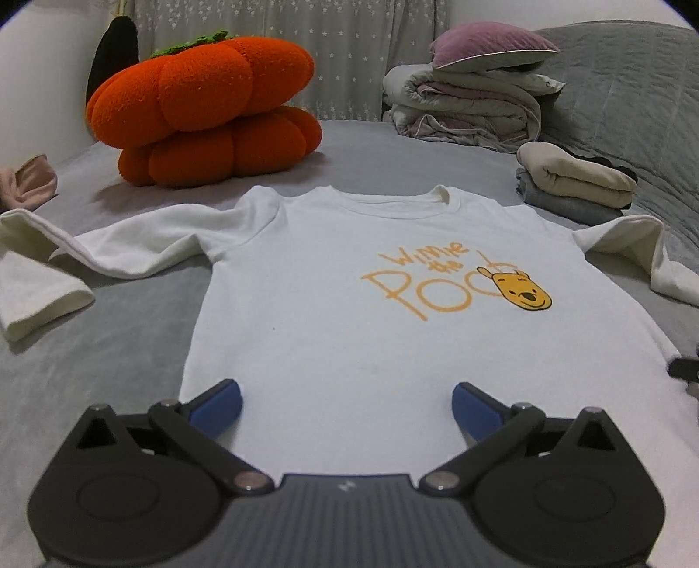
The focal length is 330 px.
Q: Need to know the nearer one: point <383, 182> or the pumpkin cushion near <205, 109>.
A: the pumpkin cushion near <205, 109>
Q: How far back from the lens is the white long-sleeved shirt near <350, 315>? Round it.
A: roughly 18 cm
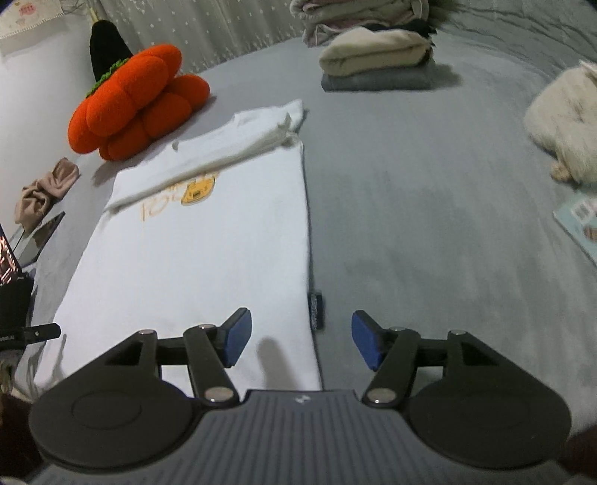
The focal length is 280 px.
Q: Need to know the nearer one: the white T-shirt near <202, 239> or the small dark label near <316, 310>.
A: the small dark label
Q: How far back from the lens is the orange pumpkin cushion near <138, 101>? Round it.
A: roughly 48 cm
